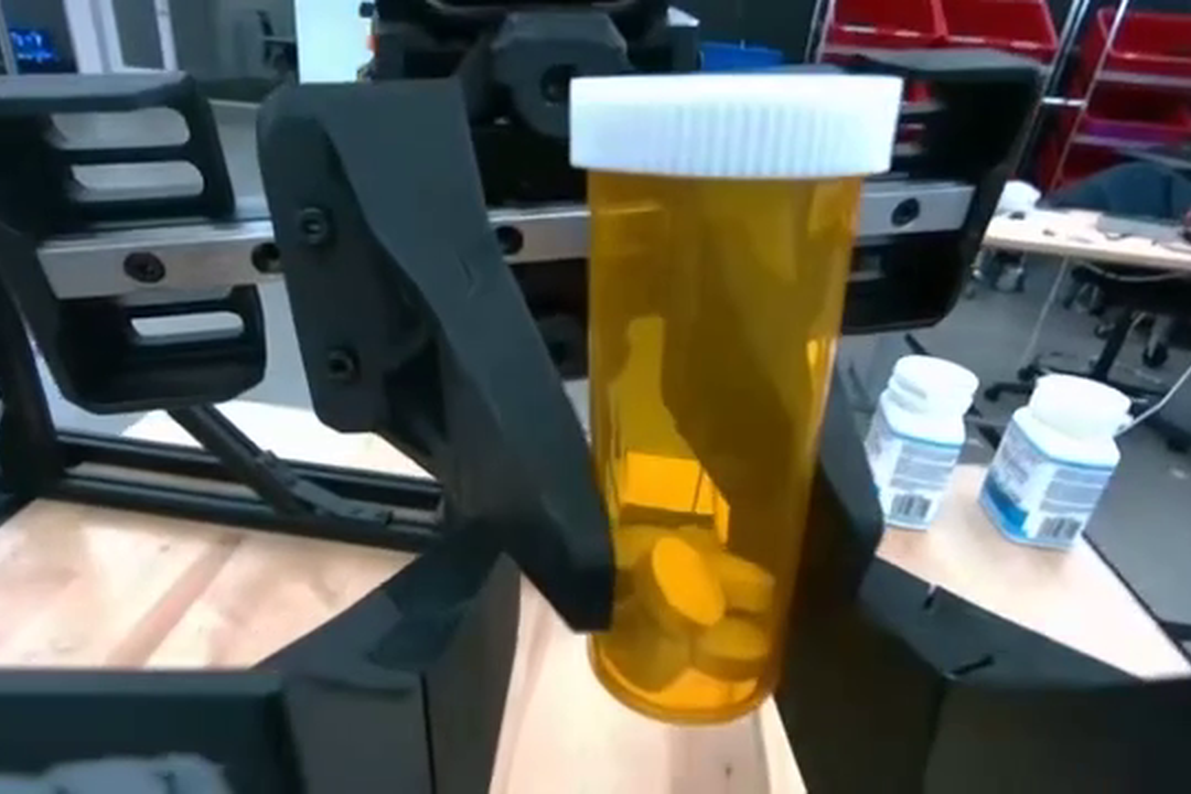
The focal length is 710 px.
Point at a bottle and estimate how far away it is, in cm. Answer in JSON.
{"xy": [916, 437], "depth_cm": 35.8}
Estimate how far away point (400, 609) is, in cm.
6.8
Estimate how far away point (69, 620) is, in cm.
46.6
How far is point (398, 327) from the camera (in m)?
0.113
